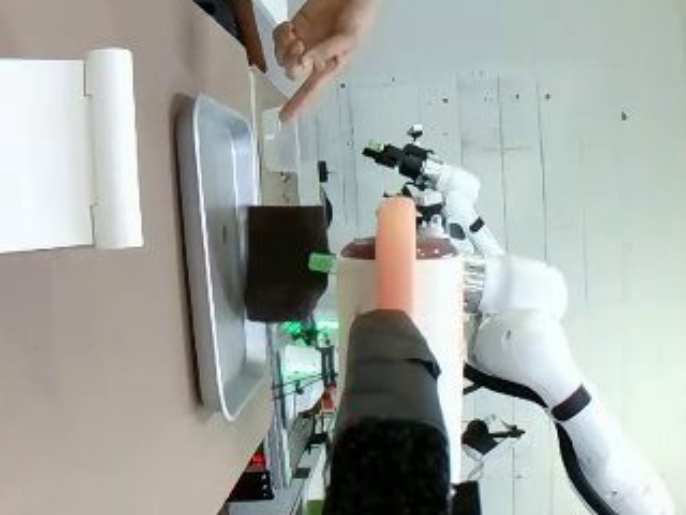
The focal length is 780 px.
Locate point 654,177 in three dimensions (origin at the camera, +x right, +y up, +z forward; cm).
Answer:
(158.7, 41.8, 374.0)

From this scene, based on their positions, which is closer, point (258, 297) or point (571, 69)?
point (258, 297)

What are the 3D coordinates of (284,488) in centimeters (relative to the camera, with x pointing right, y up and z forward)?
(-18.4, -72.3, 236.7)

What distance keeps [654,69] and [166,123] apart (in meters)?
3.53

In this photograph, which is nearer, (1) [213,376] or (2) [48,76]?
(2) [48,76]

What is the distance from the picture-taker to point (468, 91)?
12.747 feet

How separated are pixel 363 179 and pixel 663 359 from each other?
5.957 feet

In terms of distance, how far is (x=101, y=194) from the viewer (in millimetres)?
397

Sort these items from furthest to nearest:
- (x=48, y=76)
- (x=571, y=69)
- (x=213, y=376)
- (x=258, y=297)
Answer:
(x=571, y=69) → (x=258, y=297) → (x=213, y=376) → (x=48, y=76)

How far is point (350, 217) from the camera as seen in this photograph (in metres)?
3.95

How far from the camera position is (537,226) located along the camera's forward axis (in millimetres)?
3880

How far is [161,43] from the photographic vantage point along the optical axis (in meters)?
0.75

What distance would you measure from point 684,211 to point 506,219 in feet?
3.06

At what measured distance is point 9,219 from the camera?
37.4cm

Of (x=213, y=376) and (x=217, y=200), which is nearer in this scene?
(x=213, y=376)

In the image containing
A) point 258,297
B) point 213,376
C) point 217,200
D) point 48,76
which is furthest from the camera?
point 258,297

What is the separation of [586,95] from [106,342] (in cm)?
361.8

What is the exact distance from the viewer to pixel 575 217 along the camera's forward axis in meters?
3.84

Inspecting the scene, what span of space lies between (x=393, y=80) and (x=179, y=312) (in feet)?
11.01

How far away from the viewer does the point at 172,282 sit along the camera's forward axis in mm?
749

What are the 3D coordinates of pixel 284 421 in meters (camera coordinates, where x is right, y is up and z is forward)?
(-0.174, -0.484, 2.259)

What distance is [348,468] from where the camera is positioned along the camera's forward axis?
0.331 feet

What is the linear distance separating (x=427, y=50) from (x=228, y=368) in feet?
10.67
